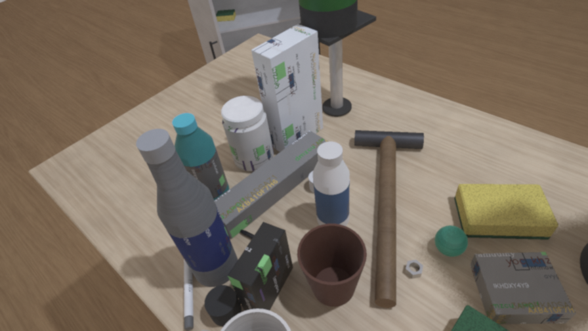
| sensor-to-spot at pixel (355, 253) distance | 0.44 metres |
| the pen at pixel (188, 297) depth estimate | 0.47 metres |
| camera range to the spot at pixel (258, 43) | 0.93 metres |
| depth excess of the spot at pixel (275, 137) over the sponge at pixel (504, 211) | 0.15 metres |
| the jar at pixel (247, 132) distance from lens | 0.56 metres |
